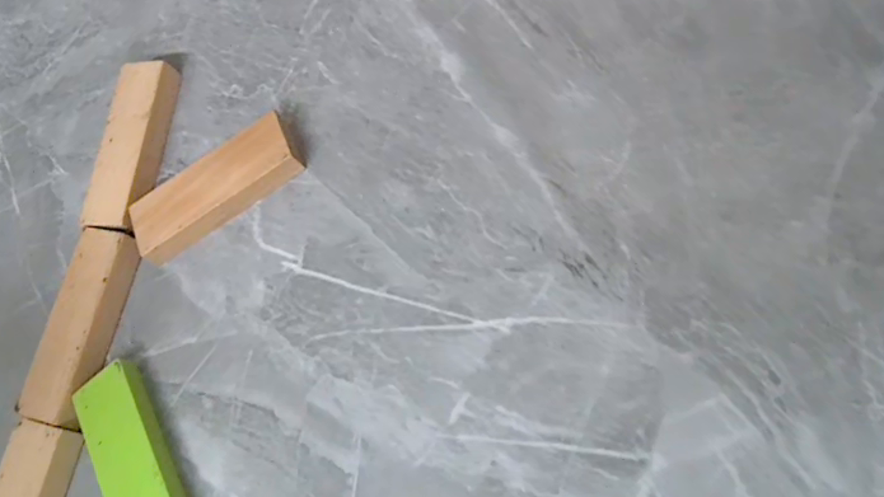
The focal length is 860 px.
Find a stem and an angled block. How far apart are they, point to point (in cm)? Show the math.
Stem: at (83, 324), depth ≈ 35.0 cm
Angled block: at (218, 184), depth ≈ 35.5 cm
Difference across the image ≈ 7.6 cm
Depth difference = 35.5 - 35.0 = 0.5 cm
Distance = √(difference across the image² + depth difference²) = √(7.6² + 0.5²) = 7.6 cm
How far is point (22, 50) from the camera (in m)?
0.456
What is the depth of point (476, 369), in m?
0.298
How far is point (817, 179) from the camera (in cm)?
28.3
